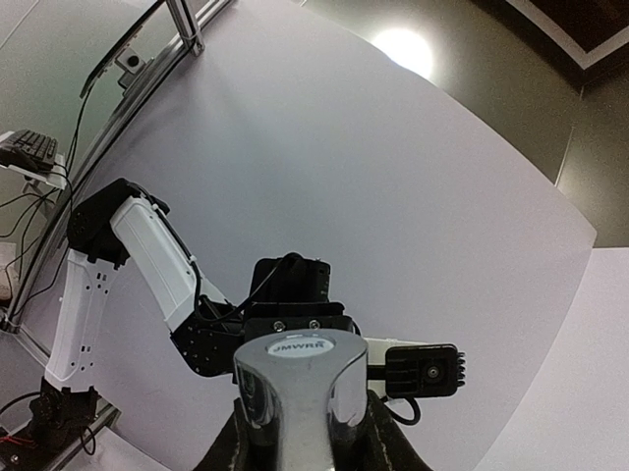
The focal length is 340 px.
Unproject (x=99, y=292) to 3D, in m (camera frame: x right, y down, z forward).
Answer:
(-0.276, 0.076, 0.389)

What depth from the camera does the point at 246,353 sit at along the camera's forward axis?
7.1cm

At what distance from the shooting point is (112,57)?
429 mm

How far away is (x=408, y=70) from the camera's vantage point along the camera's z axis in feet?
2.09

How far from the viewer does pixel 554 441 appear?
460mm

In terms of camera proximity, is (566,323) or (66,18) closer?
(566,323)

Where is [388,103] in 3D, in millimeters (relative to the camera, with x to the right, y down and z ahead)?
(162, -265, 628)

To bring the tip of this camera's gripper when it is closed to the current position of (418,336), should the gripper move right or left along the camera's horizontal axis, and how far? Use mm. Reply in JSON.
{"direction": "right", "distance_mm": 209}

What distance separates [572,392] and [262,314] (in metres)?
0.69

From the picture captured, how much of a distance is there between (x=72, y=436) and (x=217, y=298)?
1.381ft

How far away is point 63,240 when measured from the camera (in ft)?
1.84

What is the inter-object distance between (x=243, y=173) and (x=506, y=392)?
2.399ft

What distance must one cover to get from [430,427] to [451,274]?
1.070 ft

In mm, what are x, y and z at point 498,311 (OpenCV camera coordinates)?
(402, 159, 623)

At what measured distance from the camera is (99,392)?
0.55 metres

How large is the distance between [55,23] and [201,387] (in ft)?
4.91

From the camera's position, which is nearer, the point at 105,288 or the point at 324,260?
the point at 105,288

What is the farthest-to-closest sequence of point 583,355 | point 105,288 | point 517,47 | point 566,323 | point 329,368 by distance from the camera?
point 517,47 > point 566,323 > point 583,355 > point 105,288 > point 329,368

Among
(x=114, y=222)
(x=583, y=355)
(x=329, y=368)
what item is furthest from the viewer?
(x=583, y=355)

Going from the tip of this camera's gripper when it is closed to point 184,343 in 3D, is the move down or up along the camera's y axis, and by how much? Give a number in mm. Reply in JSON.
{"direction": "down", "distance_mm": 51}

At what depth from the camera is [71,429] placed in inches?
16.45

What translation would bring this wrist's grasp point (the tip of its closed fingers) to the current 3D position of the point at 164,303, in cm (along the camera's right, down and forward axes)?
(-14.6, 1.7, 22.3)

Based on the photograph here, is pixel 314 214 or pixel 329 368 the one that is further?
pixel 314 214

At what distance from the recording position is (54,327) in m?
0.56

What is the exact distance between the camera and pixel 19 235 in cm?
57.1

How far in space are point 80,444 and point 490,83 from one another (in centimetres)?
160.2

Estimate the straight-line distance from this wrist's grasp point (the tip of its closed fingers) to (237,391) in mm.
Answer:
552
